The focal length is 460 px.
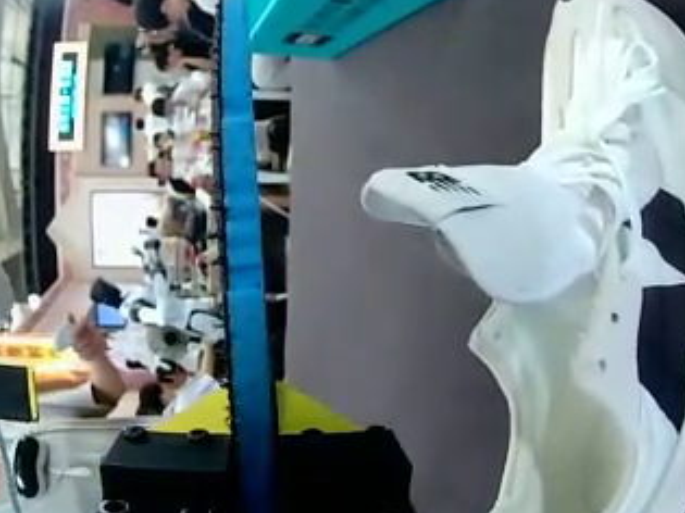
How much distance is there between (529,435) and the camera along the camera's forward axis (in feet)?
0.639

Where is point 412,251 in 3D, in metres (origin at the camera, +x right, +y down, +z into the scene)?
(0.072, -0.005, 0.472)

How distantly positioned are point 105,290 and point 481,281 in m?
3.226

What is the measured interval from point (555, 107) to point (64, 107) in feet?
23.830

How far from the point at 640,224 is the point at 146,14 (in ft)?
7.317

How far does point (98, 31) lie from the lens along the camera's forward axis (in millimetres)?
5396

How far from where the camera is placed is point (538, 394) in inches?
7.62

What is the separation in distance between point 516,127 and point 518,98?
0.021 meters

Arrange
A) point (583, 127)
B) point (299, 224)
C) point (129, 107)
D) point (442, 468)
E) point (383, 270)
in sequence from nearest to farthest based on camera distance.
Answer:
point (583, 127) < point (442, 468) < point (383, 270) < point (299, 224) < point (129, 107)

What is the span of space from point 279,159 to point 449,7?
2.454 m

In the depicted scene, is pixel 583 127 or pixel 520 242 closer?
pixel 520 242

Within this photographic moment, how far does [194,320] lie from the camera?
10.226ft

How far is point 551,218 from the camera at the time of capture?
5.52 inches

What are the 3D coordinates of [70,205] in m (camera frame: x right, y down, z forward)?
(-4.042, -0.723, 5.953)

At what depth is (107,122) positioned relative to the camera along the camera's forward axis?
5856 mm

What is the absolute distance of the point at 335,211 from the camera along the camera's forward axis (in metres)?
0.669

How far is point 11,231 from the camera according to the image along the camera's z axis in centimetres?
594.2

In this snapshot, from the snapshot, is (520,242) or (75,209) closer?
(520,242)

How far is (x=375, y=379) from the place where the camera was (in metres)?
0.557

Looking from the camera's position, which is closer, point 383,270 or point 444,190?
point 444,190

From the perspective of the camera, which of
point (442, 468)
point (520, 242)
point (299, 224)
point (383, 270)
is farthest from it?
point (299, 224)

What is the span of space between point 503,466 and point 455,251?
0.941 ft

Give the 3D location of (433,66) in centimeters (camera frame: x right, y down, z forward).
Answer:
(9.2, -17.7, 40.4)
